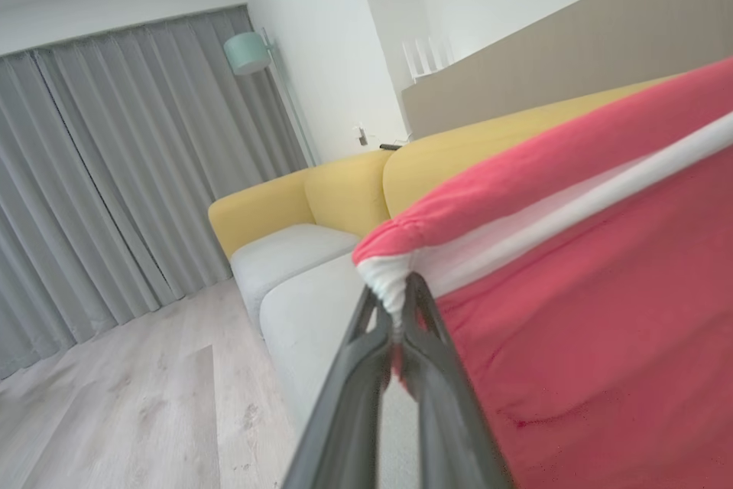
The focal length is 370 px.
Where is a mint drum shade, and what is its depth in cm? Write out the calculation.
Pixel: (245, 53)
Endpoints: (228, 60), (266, 45)
Apparent size = √((266 - 228)² + (60 - 45)²) = 41 px
Physical size ≈ 28.8 cm
Depth = focal length × physical size / apparent size = 370 × 28.8 / 41 = 259.9 cm
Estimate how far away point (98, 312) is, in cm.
281.1
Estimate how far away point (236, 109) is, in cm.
308.1
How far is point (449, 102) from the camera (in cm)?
140.4
